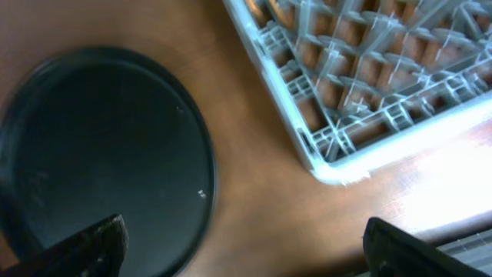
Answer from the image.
| side offset from the fingertips to the round black tray at (106,153) (m) | left 0.202 |
| the round black tray at (106,153) along-axis distance ahead of gripper (m) | 0.247 |
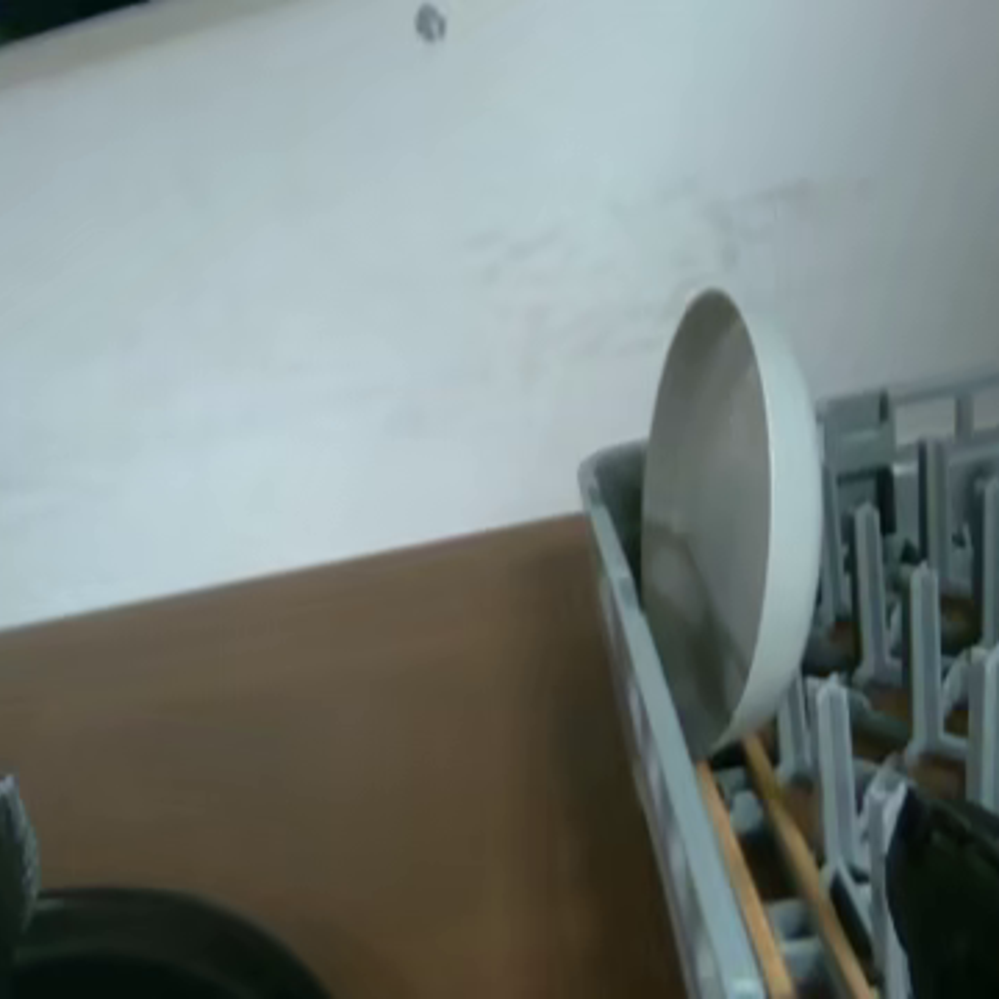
| side offset from the fingertips to the plate at (731,475) (m) | right 0.116 |
| the plate at (731,475) along-axis distance ahead of gripper (m) | 0.285 |
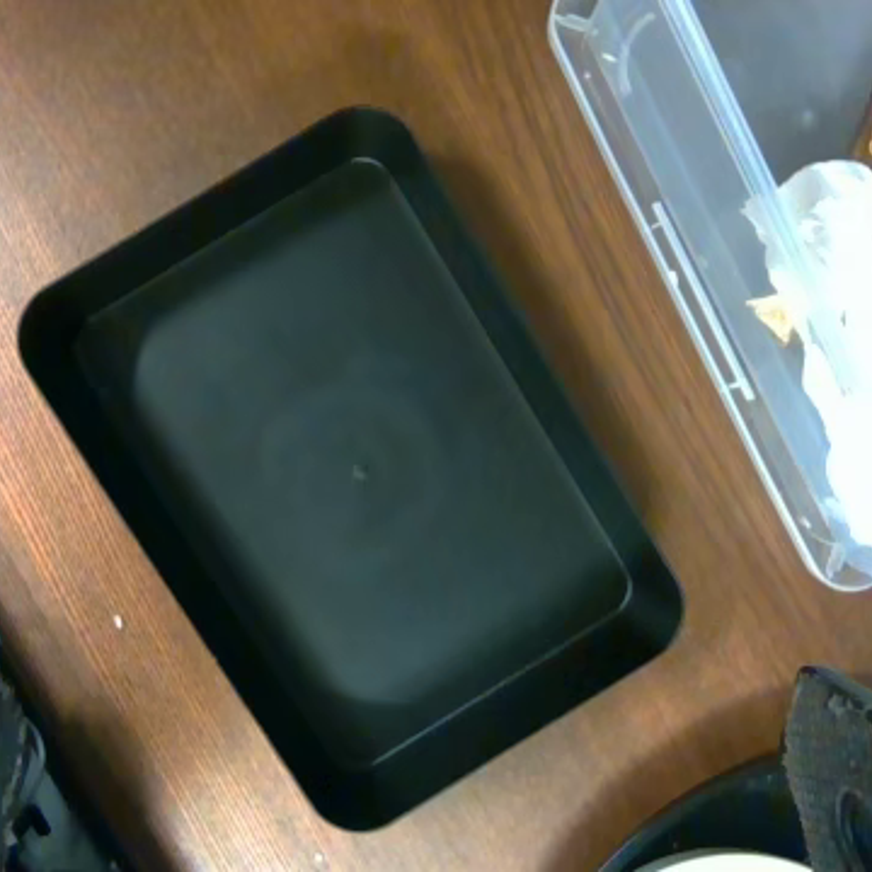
| side offset from the fingertips to the shallow black tray at (289,366) (m) | left 0.056 |
| the shallow black tray at (289,366) along-axis distance ahead of gripper (m) | 0.269 |
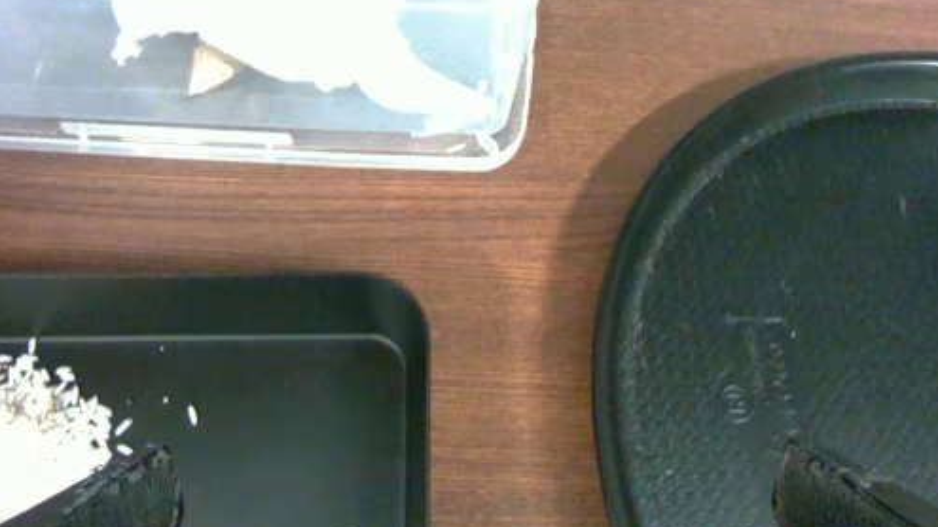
| side offset from the fingertips to the shallow black tray at (288,353) (m) | left 0.076 |
| the shallow black tray at (288,353) along-axis distance ahead of gripper (m) | 0.131 |
